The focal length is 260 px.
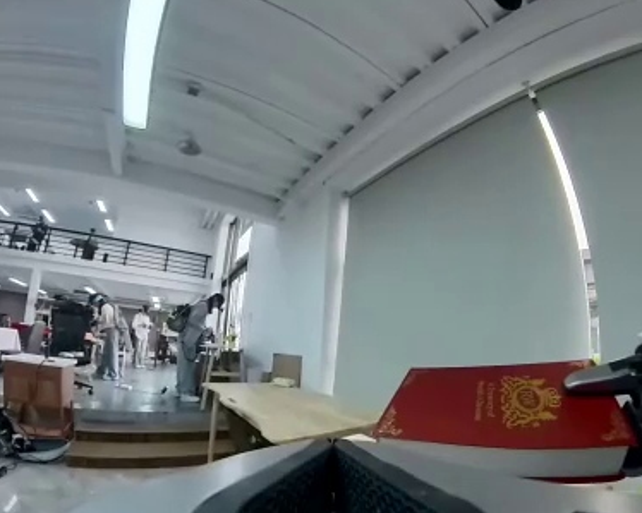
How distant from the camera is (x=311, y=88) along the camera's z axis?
6.001 ft

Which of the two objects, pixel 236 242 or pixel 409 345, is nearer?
pixel 409 345

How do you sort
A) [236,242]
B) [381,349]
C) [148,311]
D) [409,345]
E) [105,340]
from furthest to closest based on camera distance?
[236,242] → [148,311] → [105,340] → [381,349] → [409,345]

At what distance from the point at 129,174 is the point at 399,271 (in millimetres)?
2849

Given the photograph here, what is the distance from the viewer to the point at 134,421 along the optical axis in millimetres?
1919

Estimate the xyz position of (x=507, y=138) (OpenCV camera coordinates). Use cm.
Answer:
(106.7, -74.0, 131.0)

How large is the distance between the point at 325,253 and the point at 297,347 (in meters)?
0.922

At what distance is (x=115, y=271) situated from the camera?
12.512 ft

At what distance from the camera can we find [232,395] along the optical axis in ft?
4.780

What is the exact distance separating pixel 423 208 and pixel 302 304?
1.359 m

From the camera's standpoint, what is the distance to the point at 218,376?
2.686 metres

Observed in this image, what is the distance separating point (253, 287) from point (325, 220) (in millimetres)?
1845

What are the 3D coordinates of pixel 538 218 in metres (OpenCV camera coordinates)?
(1.071, -0.234, 1.086)

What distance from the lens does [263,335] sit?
3.100 meters

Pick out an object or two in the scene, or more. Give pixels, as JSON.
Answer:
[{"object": "book", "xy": [505, 404]}]

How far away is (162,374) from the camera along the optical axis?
11.568 ft

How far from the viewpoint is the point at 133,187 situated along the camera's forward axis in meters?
2.544

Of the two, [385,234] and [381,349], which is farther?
[385,234]
